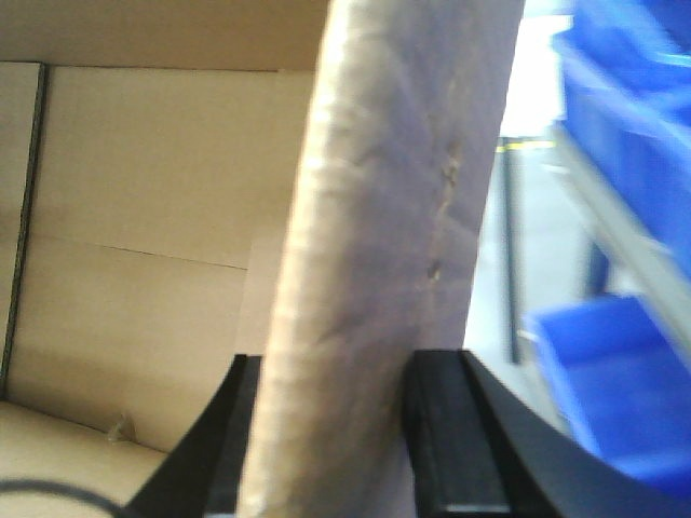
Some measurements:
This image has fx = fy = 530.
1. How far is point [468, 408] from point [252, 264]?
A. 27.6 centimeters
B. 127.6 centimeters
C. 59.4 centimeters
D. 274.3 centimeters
A.
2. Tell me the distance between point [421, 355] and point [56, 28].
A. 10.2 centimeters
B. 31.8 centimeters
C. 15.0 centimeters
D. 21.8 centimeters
B.
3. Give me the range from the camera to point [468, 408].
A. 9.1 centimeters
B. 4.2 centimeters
A.
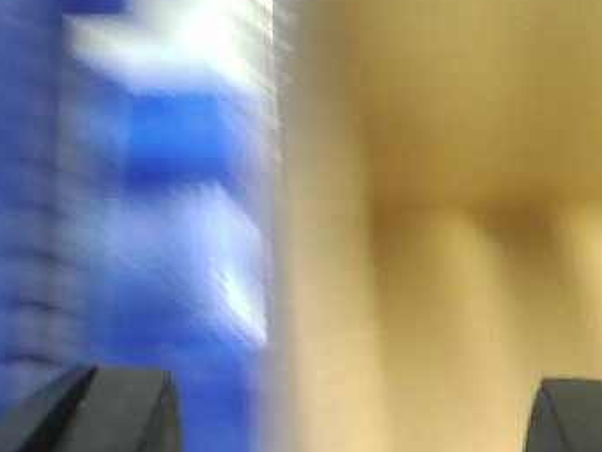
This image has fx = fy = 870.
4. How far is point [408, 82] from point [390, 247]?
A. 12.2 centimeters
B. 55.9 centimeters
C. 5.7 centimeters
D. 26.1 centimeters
A.
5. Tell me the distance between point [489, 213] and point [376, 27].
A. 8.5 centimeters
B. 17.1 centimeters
B.
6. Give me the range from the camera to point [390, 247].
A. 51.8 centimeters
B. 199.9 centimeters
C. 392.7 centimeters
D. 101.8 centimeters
A.
